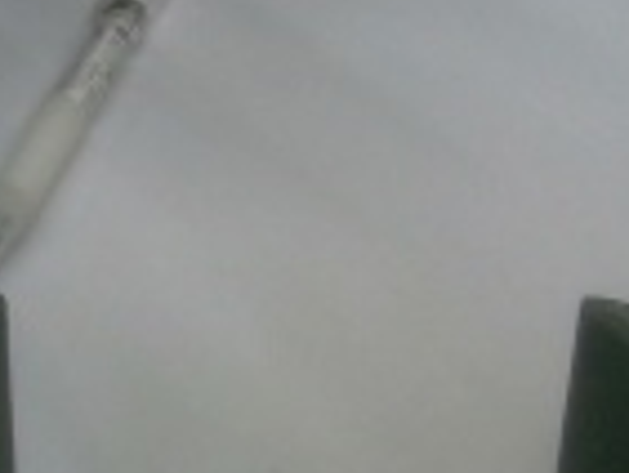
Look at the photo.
**Depth-wise, how much farther is the surface at [542, 104] than the surface at [55, 466]? Measure in inches. A rough figure will do.**
3 inches.

**Which is farther away in this picture, the surface at [600, 385] or the surface at [194, 171]?**
The surface at [194, 171].

**Report the depth value at the pen at [78, 95]. Measure in inches. A rough figure will do.**
9 inches.

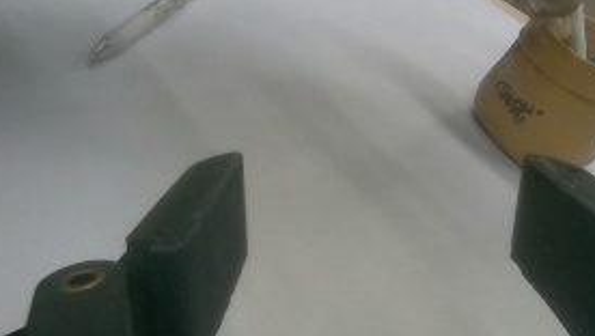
**Depth-wise, how much farther is the surface at [311, 80] than the surface at [501, 291]? Measure in inches. A rough figure will do.**
4 inches.

**Which is farther away in this picture, the surface at [374, 78] or the surface at [591, 197]?**
The surface at [374, 78].

**Report the depth value at the surface at [440, 309]. Measure in inches. A rough figure will do.**
8 inches.

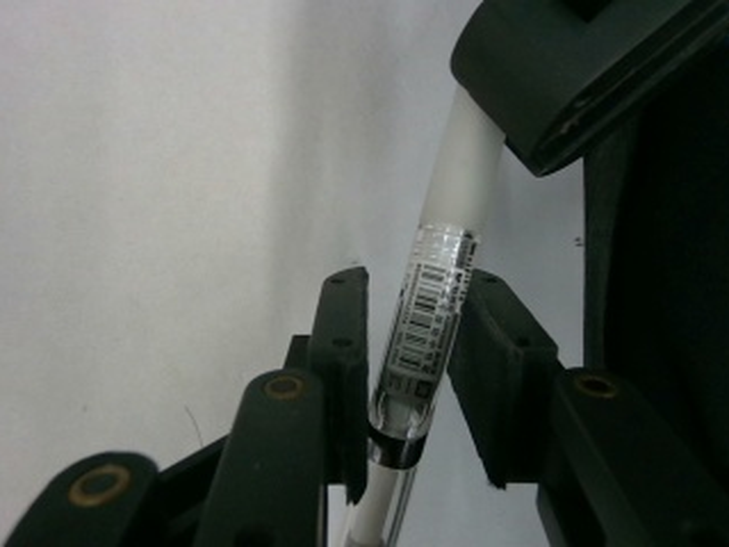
**Which is farther away in this picture, the surface at [269, 26] or the barcode label at [424, 327]?**
The surface at [269, 26].

**Report the depth value at the surface at [566, 37]. Measure in inches. A rough figure will do.**
3 inches.

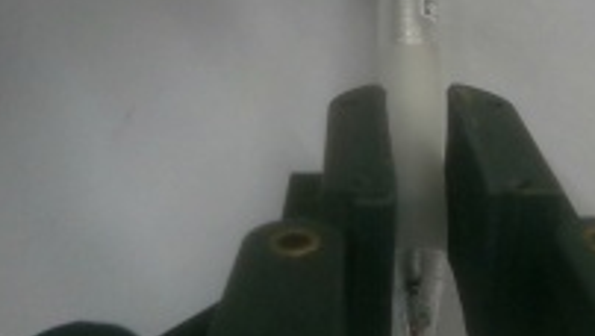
**Which is farther away in this picture, the surface at [378, 137] or the surface at [48, 57]?**
The surface at [48, 57].

**Report the depth value at the surface at [10, 175]. Measure in inches. A rough figure will do.**
5 inches.

